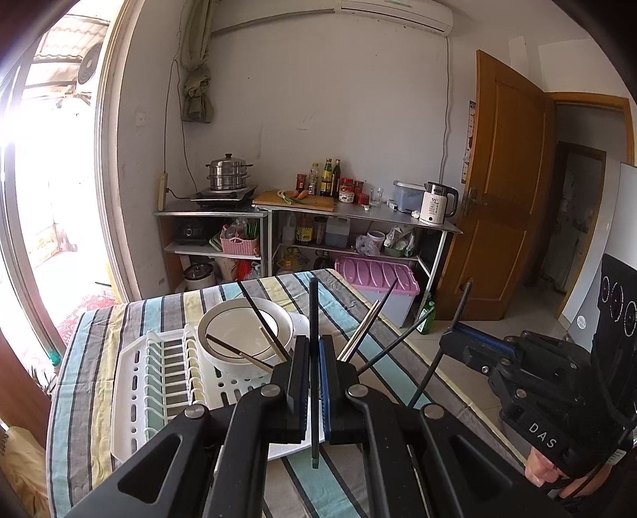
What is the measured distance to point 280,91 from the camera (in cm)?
128.4

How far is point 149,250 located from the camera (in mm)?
1242

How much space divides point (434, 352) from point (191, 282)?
66.13 inches

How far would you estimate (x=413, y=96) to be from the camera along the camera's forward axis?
4.009ft

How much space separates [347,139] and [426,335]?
4.678ft

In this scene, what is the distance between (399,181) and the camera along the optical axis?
1.528 metres

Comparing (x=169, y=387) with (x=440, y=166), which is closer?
(x=169, y=387)

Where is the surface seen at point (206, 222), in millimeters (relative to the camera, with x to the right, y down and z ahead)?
(-696, -361, 1424)

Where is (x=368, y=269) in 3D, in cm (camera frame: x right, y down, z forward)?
(34.2, -6.3, 156.9)

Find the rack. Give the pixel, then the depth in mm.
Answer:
[135, 383], 305 mm

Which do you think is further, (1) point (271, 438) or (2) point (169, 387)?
(2) point (169, 387)

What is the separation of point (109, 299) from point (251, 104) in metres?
1.836

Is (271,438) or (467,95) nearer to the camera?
(271,438)

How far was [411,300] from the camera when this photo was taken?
141.0 centimetres

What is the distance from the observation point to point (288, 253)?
1.708 m

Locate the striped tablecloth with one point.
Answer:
(96,343)

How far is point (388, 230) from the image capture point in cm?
166.0

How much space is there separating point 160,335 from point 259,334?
0.220 meters

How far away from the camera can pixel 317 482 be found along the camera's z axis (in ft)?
0.759
